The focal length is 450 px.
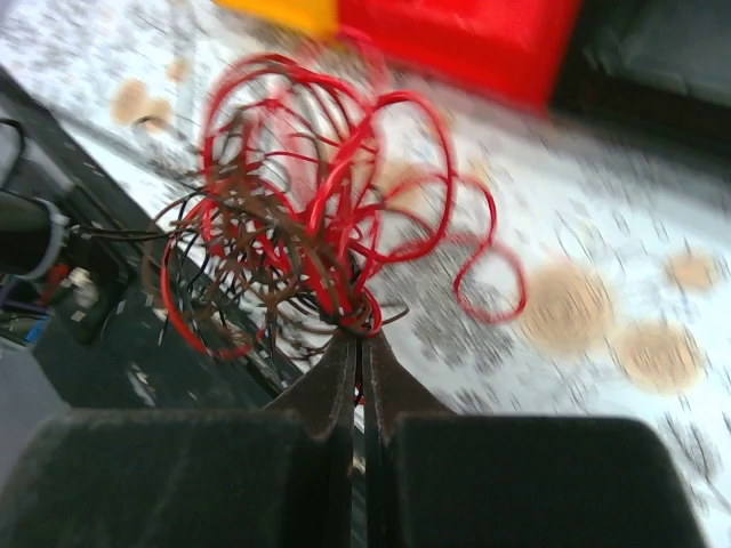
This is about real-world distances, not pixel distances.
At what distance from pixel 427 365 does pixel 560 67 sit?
14.4cm

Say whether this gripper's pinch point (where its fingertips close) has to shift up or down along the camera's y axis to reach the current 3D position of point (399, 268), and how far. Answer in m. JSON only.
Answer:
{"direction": "up", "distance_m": 0.025}

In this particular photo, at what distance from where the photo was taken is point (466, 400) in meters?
0.214

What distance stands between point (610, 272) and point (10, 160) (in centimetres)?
49.9

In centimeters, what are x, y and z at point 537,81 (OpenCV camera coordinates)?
(7.2, -8.3, 18.8)

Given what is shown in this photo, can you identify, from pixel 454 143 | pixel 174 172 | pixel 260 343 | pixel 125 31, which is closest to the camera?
pixel 454 143

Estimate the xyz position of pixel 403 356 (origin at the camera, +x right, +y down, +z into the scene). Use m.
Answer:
(0.019, 0.040, 0.230)

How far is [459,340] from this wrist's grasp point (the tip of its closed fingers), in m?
0.086

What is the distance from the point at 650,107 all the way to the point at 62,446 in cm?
20.2

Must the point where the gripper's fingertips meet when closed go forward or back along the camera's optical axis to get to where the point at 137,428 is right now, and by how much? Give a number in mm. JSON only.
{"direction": "back", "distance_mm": 116}

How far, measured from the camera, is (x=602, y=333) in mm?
195

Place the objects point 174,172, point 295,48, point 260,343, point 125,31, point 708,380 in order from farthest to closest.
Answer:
point 125,31 > point 174,172 > point 295,48 > point 260,343 > point 708,380

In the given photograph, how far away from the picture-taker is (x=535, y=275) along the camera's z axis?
21.0 centimetres

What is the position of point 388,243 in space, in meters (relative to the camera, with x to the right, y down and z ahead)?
(0.012, -0.019, 0.244)

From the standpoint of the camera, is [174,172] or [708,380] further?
[174,172]

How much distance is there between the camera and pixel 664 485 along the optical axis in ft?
0.100

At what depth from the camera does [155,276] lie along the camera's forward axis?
0.320 meters

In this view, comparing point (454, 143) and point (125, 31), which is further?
point (125, 31)

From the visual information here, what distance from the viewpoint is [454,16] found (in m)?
0.198

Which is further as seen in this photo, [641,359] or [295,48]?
[295,48]

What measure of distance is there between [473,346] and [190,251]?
200 millimetres

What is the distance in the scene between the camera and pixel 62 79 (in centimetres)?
40.8

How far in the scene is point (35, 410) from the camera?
0.343 meters

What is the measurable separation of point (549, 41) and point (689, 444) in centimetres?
16.9

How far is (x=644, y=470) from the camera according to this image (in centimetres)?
3.1

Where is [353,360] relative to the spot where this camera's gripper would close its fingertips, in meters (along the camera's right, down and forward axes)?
(-0.002, 0.001, -0.040)

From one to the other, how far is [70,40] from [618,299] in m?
0.501
